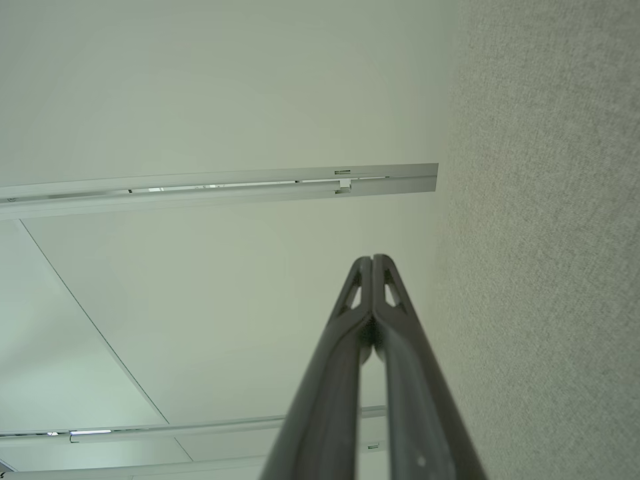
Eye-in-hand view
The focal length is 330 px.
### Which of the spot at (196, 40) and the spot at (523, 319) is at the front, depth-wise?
Of the spot at (196, 40) and the spot at (523, 319), the shallower in depth is the spot at (523, 319).

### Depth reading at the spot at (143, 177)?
The depth of the spot at (143, 177) is 30.2 inches.

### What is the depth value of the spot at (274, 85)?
The distance from the camera to the spot at (274, 85) is 25.5 inches.

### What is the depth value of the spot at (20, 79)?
The spot at (20, 79) appears at a camera distance of 26.0 inches.

